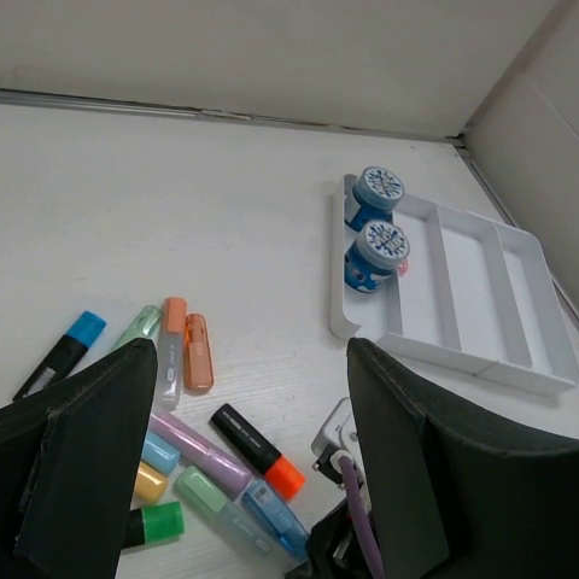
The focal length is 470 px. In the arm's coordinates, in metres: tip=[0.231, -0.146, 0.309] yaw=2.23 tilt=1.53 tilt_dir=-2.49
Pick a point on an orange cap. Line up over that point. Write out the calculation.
Orange cap: pixel (282, 475)
Where the gripper would land: (148, 522)
Error right in the image ≈ 0.113 m
Error up in the image ≈ 0.046 m
Image right, in the arm's axes = (cos(yaw), sin(yaw)) = (cos(2.23), sin(2.23)) = (-0.612, 0.790)
Image up, in the arm's axes = (-sin(yaw), cos(yaw)) = (-0.790, -0.612)
Move = error right × image right + error up × image up = 0.113 × (-0.612, 0.790) + 0.046 × (-0.790, -0.612) = (-0.105, 0.061) m
New position = tip + move = (0.231, -0.146) + (-0.105, 0.061) = (0.126, -0.085) m
Length of the move = √((-0.105)² + 0.061²) = 0.121 m
Lined up before moving (within 0.02 m)? 0.121 ≥ 0.02, so no
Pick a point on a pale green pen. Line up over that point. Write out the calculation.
Pale green pen: pixel (146, 325)
Where the gripper would land: (148, 522)
Error right in the image ≈ -0.028 m
Error up in the image ≈ 0.181 m
Image right, in the arm's axes = (cos(yaw), sin(yaw)) = (cos(2.23), sin(2.23)) = (-0.612, 0.790)
Image up, in the arm's axes = (-sin(yaw), cos(yaw)) = (-0.790, -0.612)
Move = error right × image right + error up × image up = -0.028 × (-0.612, 0.790) + 0.181 × (-0.790, -0.612) = (-0.126, -0.133) m
New position = tip + move = (0.231, -0.146) + (-0.126, -0.133) = (0.105, -0.279) m
Length of the move = √((-0.126)² + (-0.133)²) = 0.183 m
Lined up before moving (within 0.02 m)? 0.183 ≥ 0.02, so no
